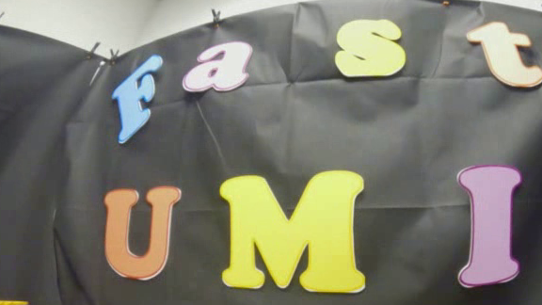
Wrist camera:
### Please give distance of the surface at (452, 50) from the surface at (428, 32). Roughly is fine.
107 millimeters

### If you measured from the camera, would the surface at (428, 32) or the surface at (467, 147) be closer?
the surface at (467, 147)

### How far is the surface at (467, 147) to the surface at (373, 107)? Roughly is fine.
265 millimeters

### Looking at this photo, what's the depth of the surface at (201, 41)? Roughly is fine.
1081 millimeters

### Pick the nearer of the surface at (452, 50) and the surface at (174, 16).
the surface at (452, 50)

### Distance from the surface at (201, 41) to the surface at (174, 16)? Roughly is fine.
482 millimeters

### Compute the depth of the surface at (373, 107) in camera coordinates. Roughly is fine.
756 millimeters

